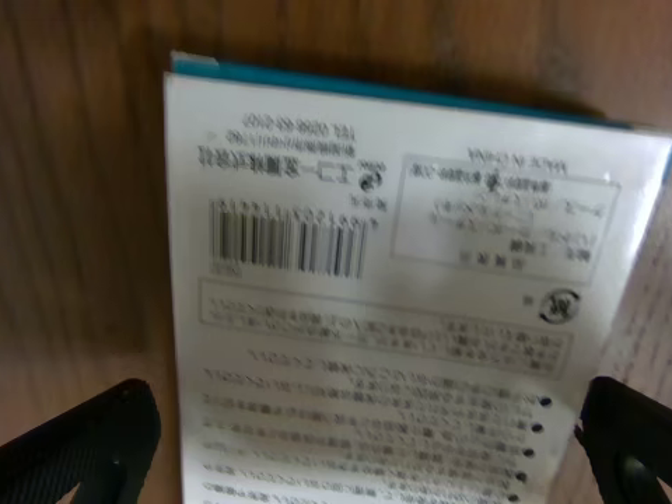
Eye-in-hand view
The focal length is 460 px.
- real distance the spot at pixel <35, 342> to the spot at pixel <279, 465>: 7.1 cm
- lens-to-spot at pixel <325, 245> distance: 7.7 cm
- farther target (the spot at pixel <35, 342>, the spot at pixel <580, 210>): The spot at pixel <35, 342>
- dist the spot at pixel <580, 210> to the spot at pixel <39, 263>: 11.5 cm
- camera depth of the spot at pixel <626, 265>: 7.0 cm
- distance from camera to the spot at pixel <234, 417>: 9.4 cm
